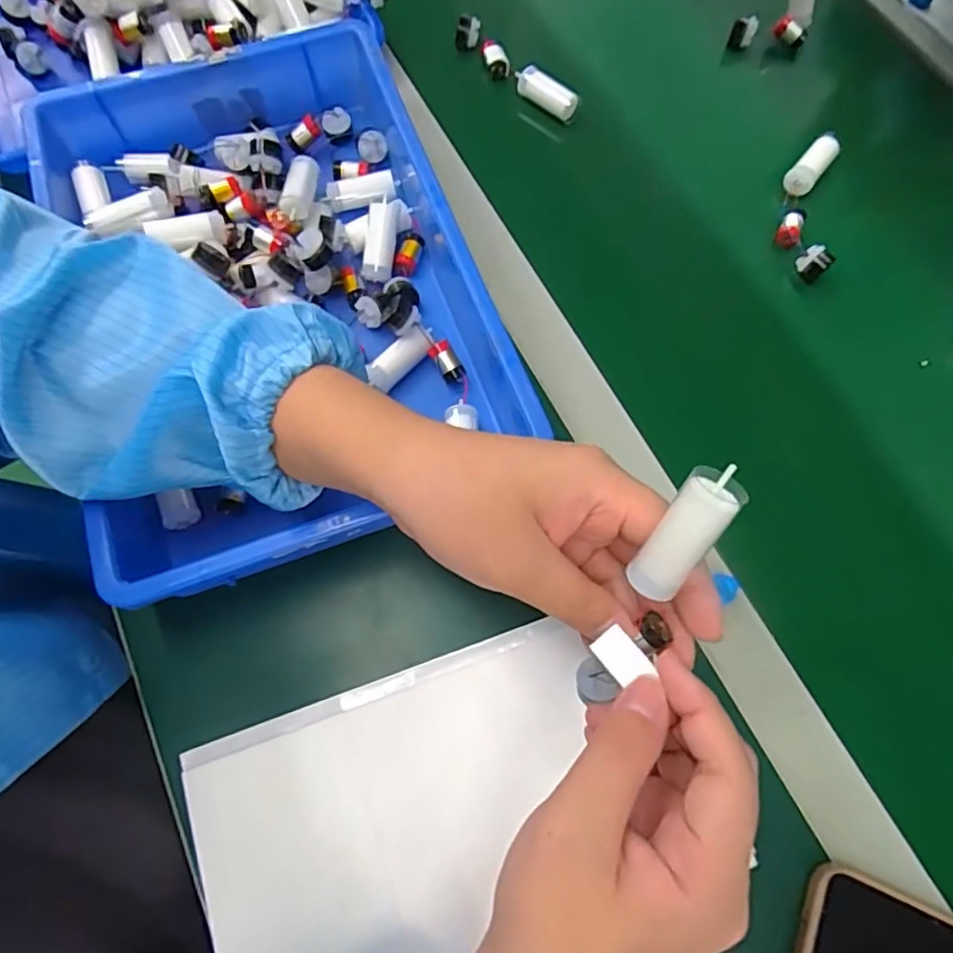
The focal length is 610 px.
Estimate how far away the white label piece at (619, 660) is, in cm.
24.9
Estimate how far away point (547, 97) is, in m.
0.485
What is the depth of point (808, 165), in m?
0.462
